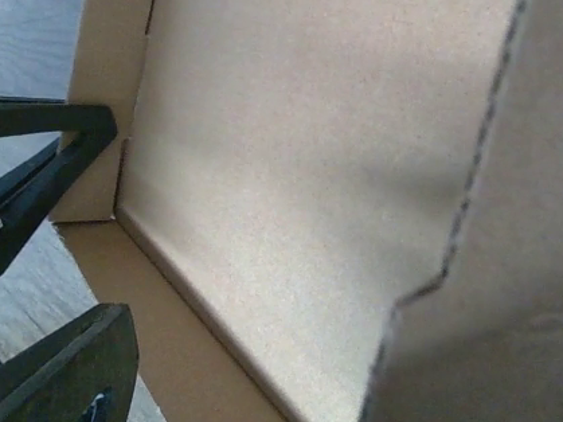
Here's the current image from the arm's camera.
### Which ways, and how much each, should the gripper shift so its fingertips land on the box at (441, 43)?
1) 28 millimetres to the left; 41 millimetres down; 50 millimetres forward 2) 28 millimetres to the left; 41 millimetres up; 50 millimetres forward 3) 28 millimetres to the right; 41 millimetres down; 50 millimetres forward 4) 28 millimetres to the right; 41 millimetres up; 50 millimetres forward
4)

